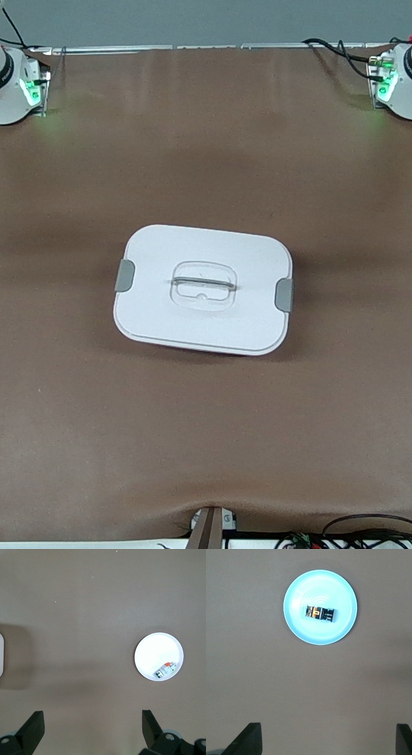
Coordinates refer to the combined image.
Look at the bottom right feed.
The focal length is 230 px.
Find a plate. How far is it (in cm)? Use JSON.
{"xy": [330, 586], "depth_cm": 57.2}
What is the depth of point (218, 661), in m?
0.622
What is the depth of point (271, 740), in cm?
65.1
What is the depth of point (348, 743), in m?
0.642
